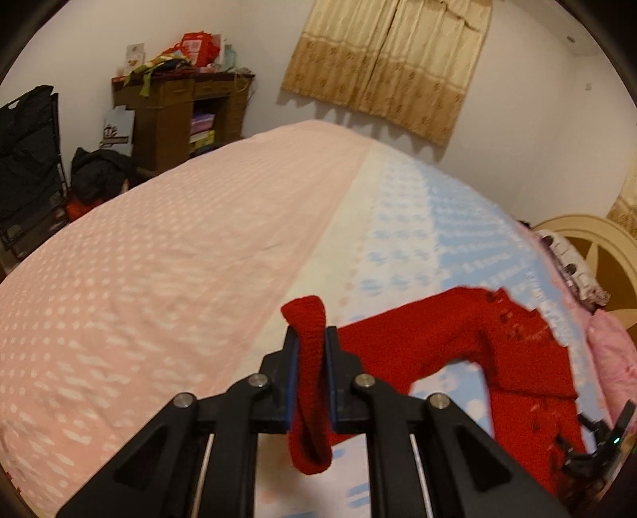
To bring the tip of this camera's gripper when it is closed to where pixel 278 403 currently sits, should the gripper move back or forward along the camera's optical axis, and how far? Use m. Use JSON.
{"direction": "back", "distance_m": 0.063}

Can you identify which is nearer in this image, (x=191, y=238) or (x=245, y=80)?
(x=191, y=238)

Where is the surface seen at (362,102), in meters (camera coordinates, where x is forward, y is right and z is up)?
(1.596, 0.414, 1.367)

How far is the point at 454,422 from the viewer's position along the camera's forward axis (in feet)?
0.163

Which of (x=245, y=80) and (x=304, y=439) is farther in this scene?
(x=245, y=80)

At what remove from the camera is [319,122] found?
109.4 cm

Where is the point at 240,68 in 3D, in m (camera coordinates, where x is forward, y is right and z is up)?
(1.482, -0.609, 1.745)

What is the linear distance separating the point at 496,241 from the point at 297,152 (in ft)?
2.265

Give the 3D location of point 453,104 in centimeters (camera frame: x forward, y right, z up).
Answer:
(138.0, 115.3, 135.8)

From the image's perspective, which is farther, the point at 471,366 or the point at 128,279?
the point at 471,366

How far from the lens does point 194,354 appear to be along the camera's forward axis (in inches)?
7.06

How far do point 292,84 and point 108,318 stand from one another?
220.0 cm

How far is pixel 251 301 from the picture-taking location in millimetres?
243

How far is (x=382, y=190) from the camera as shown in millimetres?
586

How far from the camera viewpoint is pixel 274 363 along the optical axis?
85mm

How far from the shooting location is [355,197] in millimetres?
502

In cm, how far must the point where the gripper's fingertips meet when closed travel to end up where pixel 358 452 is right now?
12.3

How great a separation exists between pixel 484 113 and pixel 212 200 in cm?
227.2

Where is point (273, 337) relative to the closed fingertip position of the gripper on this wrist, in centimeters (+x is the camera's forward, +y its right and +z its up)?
(9.1, -3.5, -2.7)

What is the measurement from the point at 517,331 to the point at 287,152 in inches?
27.29

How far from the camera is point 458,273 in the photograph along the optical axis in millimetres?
408

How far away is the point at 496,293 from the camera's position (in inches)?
15.46

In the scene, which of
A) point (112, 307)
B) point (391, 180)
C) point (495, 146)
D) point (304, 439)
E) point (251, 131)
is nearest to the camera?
point (304, 439)

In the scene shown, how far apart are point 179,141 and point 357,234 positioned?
152.7 cm

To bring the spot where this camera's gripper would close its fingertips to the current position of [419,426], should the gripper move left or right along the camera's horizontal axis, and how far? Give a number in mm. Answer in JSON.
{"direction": "right", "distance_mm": 33}

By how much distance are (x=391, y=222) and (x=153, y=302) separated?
43.9cm

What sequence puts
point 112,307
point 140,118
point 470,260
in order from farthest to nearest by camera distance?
point 140,118
point 470,260
point 112,307
